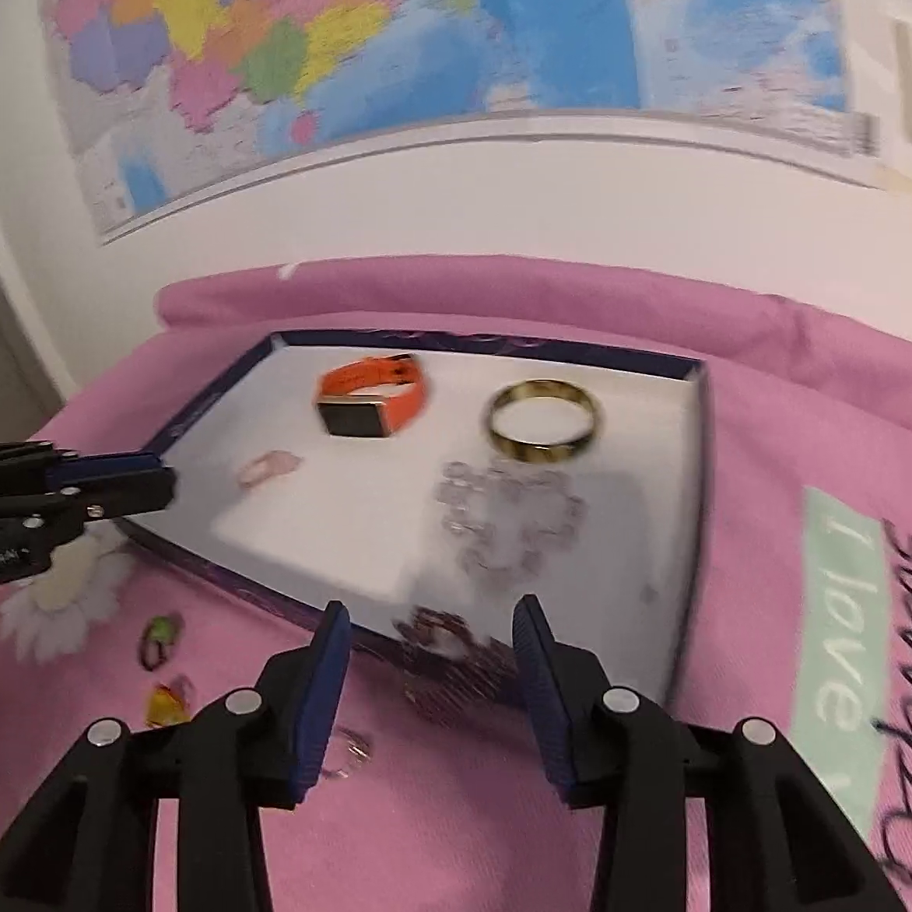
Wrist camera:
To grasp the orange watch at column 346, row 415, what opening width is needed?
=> The orange watch at column 346, row 415 is approximately 6.2 cm in width.
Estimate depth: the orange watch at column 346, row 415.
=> The depth of the orange watch at column 346, row 415 is 25.6 cm.
